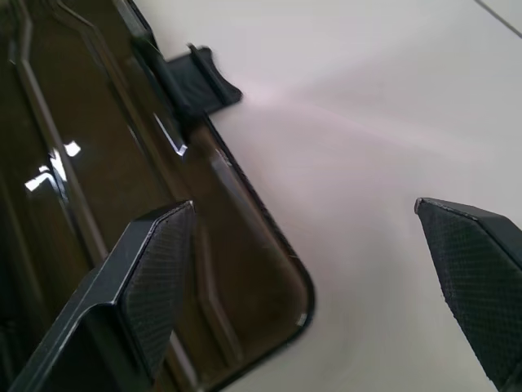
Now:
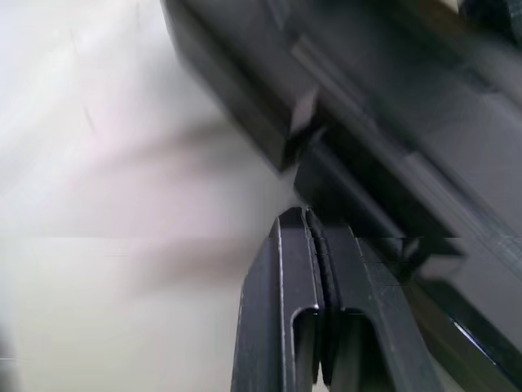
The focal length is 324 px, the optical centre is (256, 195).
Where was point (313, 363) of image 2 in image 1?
on the gripper
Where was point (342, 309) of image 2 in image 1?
on the gripper
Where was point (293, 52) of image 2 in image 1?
out of view
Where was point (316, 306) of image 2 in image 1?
on the gripper
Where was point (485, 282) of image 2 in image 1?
out of view
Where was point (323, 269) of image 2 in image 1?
on the gripper
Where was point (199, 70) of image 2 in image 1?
out of view
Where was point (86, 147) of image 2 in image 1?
out of view
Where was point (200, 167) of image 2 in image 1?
out of view
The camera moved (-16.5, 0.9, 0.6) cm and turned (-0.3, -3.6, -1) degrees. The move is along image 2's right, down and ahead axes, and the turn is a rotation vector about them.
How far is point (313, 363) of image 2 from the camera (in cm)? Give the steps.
In image 1: it moves with the camera, so can't triangulate
Depth by eye ≈ 6.2 cm
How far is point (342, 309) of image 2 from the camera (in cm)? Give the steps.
In image 1: it moves with the camera, so can't triangulate
Depth by eye ≈ 5.8 cm
